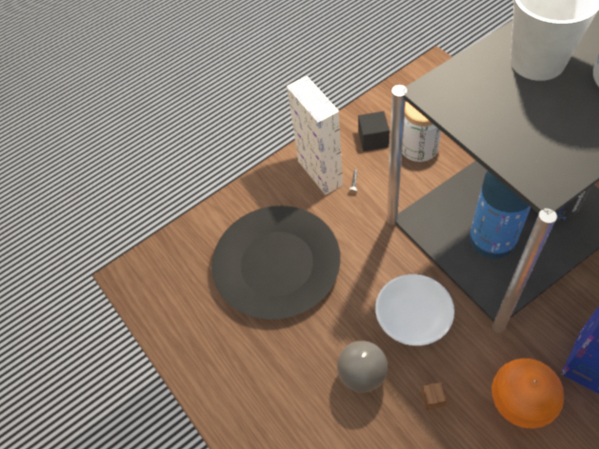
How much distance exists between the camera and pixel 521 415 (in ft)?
2.467

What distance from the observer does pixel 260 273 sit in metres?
0.950

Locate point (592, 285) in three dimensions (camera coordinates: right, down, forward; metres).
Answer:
(0.417, 0.087, 0.894)

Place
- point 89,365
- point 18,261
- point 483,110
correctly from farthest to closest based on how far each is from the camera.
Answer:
1. point 18,261
2. point 89,365
3. point 483,110

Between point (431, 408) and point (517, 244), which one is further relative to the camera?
point (517, 244)

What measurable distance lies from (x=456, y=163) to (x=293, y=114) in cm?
28.6

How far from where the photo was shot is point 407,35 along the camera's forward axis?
2.394 meters

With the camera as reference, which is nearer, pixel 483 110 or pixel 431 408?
pixel 483 110

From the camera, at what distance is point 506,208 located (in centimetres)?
81.3

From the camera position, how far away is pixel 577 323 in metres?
0.866

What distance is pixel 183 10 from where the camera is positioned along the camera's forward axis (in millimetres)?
2598

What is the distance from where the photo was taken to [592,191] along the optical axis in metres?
0.967

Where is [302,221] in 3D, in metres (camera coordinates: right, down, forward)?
(0.004, -0.005, 0.983)

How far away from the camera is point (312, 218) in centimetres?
98.1

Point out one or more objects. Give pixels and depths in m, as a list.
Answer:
- plate (276, 263): 0.957 m
- bottle (497, 219): 0.838 m
- bowl (414, 309): 0.895 m

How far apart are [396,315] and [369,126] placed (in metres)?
0.324

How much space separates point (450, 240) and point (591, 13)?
1.282 feet

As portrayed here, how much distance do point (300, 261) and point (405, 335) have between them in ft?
0.635
